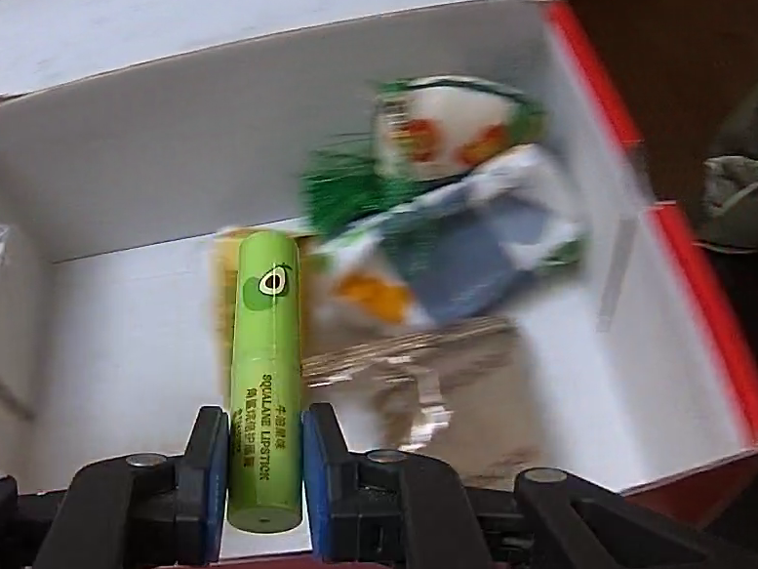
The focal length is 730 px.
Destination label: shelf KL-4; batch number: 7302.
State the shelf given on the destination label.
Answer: Shelf KL-4
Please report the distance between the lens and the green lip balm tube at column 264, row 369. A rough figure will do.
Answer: 14 cm
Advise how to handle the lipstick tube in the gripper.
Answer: Grip it gently but firmly around its sides so that it doesn't slip or get crushed.
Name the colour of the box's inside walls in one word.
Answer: White
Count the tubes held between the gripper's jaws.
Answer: One tube
